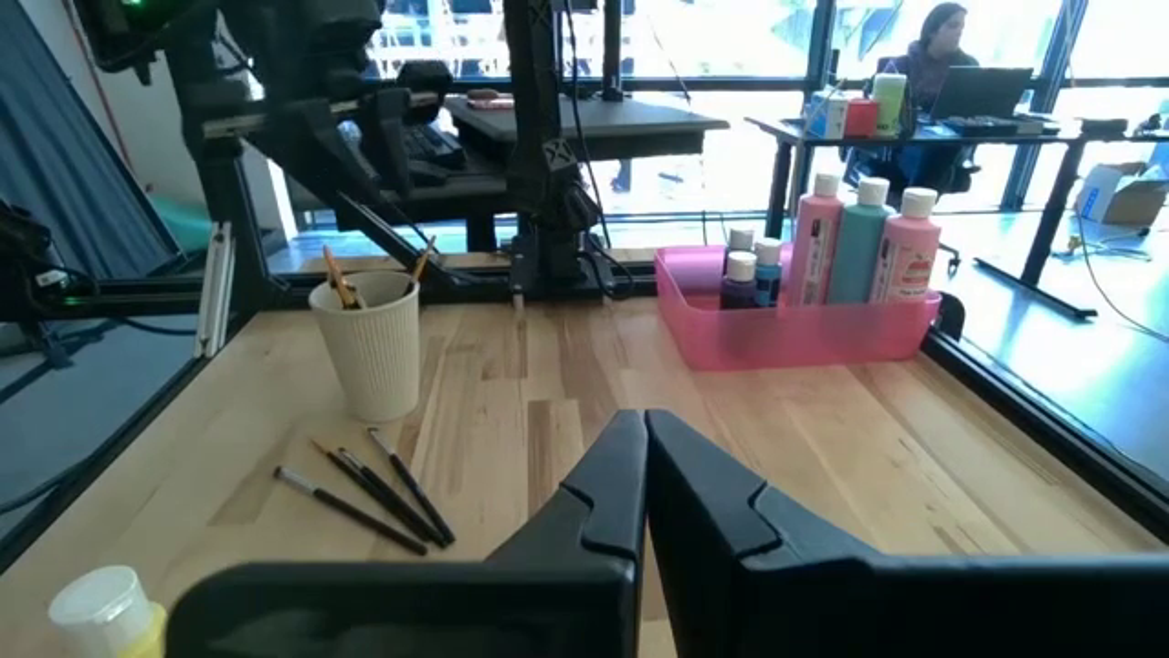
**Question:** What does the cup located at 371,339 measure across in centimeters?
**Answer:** 6.9

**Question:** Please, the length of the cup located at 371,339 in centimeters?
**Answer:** 12.5

